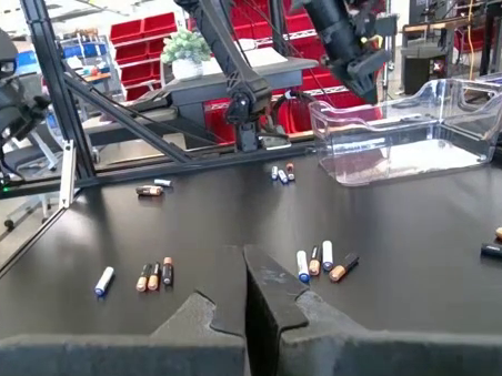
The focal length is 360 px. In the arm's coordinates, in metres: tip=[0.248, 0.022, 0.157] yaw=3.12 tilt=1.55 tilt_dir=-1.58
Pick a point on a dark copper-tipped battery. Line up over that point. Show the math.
Dark copper-tipped battery: at (350, 262)
Where the gripper would land: below the picture
Error right in the picture ≈ 0.112 m
Error up in the picture ≈ 0.222 m
Picture right, in the arm's axes = (cos(yaw), sin(yaw)) = (cos(3.12), sin(3.12)) = (-1.000, 0.022)
Picture up, in the arm's axes = (-sin(yaw), cos(yaw)) = (-0.022, -1.000)
Move = error right × picture right + error up × picture up = 0.112 × (-1.000, 0.022) + 0.222 × (-0.022, -1.000) = (-0.117, -0.220) m
New position = tip + move = (0.248, 0.022) + (-0.117, -0.220) = (0.131, -0.198) m
Distance to move = √((-0.117)² + (-0.220)²) = 0.249 m
Lined up before the move (within 0.02 m)? 0.249 ≥ 0.02, so no
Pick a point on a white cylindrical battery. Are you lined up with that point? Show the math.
White cylindrical battery: at (301, 258)
Where the gripper would land: below the picture
Error right in the picture ≈ 0.068 m
Error up in the picture ≈ 0.244 m
Picture right, in the arm's axes = (cos(yaw), sin(yaw)) = (cos(3.12), sin(3.12)) = (-1.000, 0.022)
Picture up, in the arm's axes = (-sin(yaw), cos(yaw)) = (-0.022, -1.000)
Move = error right × picture right + error up × picture up = 0.068 × (-1.000, 0.022) + 0.244 × (-0.022, -1.000) = (-0.073, -0.243) m
New position = tip + move = (0.248, 0.022) + (-0.073, -0.243) = (0.175, -0.221) m
Distance to move = √((-0.073)² + (-0.243)²) = 0.254 m
Lined up (within 0.02 m)? 0.254 ≥ 0.02, so no
